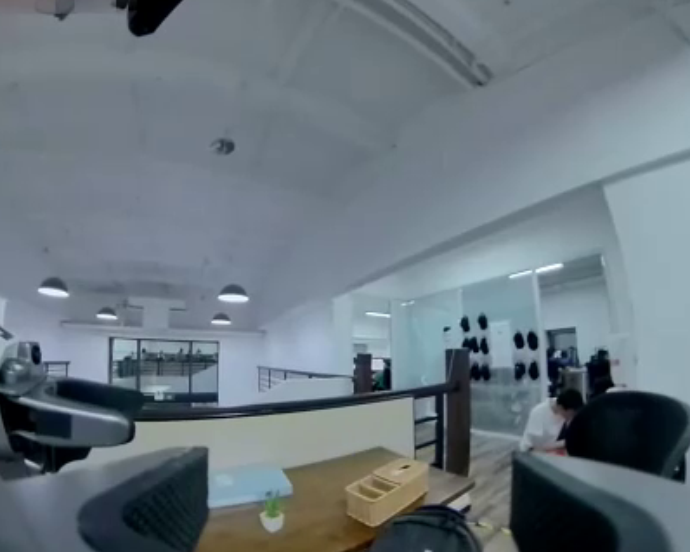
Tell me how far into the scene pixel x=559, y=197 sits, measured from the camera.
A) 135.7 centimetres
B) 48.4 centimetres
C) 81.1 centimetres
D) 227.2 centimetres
A
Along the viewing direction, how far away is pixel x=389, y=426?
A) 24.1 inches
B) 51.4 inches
B
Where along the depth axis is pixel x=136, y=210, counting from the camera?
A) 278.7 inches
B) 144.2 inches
B
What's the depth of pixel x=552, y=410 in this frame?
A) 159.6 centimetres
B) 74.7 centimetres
A
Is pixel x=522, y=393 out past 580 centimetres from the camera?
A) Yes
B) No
B
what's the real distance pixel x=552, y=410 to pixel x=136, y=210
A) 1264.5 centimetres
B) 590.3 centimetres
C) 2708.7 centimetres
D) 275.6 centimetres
B
